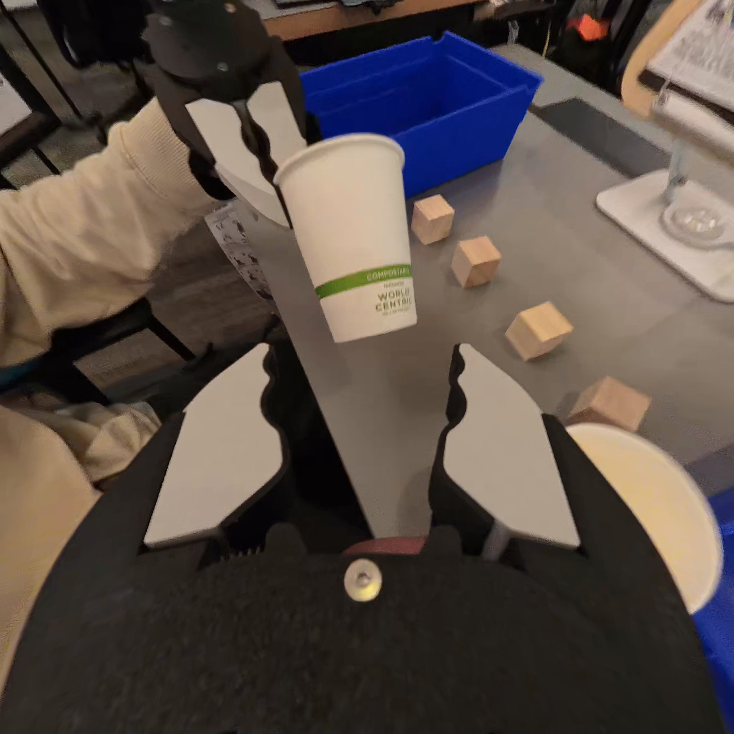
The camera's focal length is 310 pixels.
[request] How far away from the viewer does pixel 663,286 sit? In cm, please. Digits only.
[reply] 39
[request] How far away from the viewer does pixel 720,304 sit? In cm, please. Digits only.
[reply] 37
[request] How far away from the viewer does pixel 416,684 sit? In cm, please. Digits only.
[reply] 4
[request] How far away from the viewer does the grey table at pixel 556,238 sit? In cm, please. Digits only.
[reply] 43
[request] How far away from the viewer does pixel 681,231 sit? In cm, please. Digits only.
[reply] 42
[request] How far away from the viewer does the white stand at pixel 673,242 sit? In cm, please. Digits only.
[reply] 41
